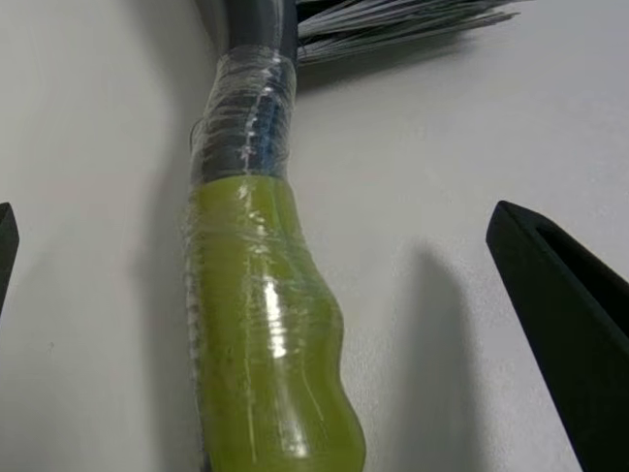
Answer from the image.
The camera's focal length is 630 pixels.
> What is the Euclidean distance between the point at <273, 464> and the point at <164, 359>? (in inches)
1.9 inches
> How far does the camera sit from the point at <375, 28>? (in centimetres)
Roughly 15.0 centimetres.
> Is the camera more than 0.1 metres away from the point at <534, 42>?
Yes
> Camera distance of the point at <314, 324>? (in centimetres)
10.1 centimetres.
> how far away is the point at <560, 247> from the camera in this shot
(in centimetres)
It's roughly 10.9 centimetres from the lens.
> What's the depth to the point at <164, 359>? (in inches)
5.2 inches, roughly.
